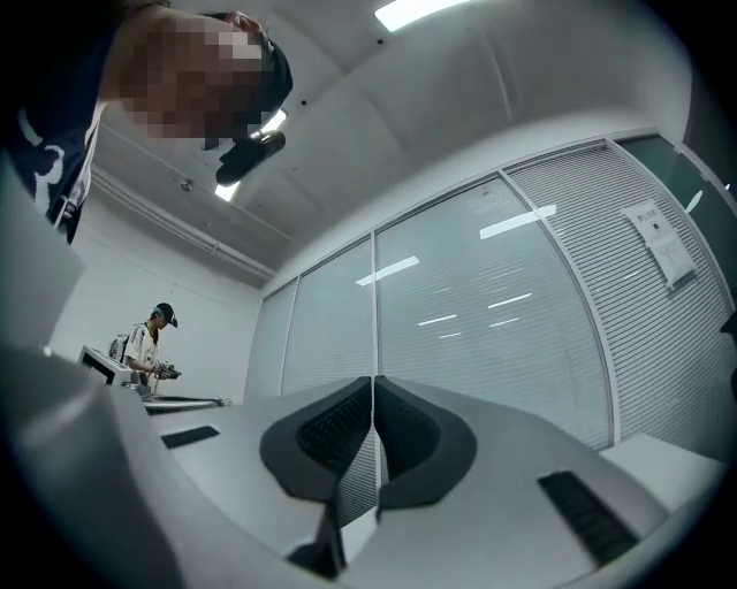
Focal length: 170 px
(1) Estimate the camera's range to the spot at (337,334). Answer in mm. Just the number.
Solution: 1248
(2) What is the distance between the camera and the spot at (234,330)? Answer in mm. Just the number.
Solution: 2115
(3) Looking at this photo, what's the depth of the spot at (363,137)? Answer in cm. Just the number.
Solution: 169.5
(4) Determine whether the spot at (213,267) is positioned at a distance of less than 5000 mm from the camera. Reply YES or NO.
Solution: YES
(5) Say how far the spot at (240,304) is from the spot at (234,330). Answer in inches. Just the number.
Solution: 16.9
